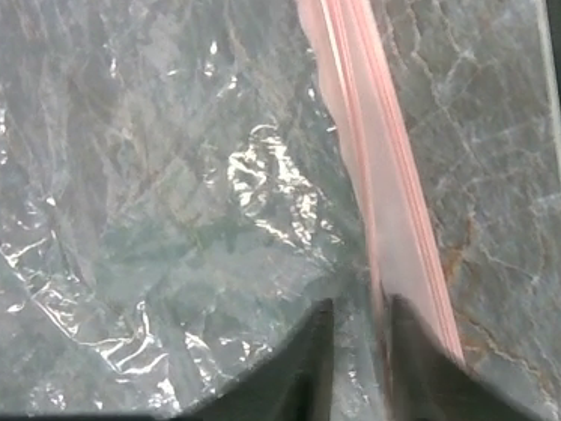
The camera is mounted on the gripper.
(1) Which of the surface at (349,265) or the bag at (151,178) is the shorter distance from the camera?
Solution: the surface at (349,265)
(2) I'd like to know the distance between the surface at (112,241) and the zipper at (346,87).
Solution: 95 mm
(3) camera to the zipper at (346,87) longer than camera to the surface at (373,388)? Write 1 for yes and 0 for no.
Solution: 0
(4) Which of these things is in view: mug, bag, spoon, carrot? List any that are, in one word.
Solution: Bag
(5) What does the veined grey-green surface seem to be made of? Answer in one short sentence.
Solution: It seems to be made of stone, such as marble, or something made to look like it.
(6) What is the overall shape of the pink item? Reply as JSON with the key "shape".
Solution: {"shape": "long narrow strip"}
